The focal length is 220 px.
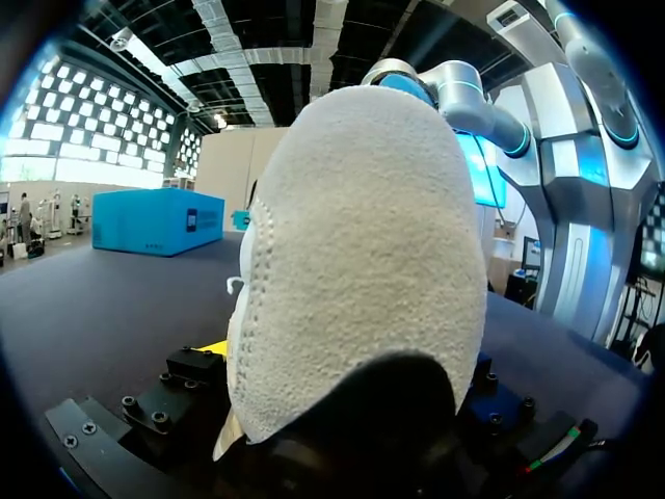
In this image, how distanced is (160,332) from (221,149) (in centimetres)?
275.3

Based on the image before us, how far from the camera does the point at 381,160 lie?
5.2cm

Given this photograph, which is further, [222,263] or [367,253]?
[222,263]

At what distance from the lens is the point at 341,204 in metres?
0.050

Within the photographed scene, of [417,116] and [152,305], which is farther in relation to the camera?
[152,305]

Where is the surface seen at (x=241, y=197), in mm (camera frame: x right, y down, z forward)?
(-1014, -654, 2292)

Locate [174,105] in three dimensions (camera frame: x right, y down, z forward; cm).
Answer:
(-425.4, -404.2, 374.5)

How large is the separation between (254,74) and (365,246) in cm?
513.6

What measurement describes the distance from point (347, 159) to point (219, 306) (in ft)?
0.684

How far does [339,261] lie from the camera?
0.048 metres

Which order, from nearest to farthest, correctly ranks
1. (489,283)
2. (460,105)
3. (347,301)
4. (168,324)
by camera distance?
(347,301) < (168,324) < (460,105) < (489,283)

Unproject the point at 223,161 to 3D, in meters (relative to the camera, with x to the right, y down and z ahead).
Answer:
(-1.279, -1.111, 2.237)

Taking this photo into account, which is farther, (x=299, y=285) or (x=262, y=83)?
(x=262, y=83)

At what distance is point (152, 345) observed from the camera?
4.34 inches

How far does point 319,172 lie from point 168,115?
275.88 inches

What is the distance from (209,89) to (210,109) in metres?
0.759

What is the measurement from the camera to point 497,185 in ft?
4.787

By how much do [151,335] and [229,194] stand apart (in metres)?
2.528

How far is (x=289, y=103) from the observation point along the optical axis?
4616 mm

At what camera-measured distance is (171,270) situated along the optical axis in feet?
0.934

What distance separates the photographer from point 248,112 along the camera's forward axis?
4.491 metres

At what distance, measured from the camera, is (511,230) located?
2.345m

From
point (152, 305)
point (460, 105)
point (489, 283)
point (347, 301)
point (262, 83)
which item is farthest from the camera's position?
point (262, 83)
